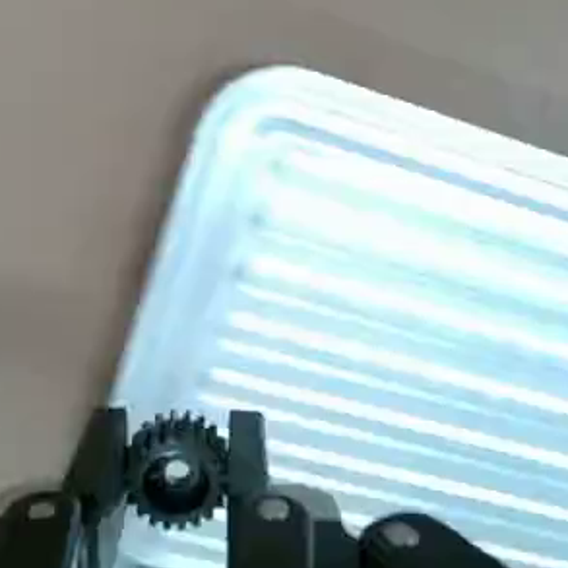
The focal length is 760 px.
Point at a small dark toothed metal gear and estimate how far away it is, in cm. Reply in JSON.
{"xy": [175, 458], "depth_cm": 15.0}
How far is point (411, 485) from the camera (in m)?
0.268
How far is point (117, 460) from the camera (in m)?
0.133
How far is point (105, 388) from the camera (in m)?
0.251
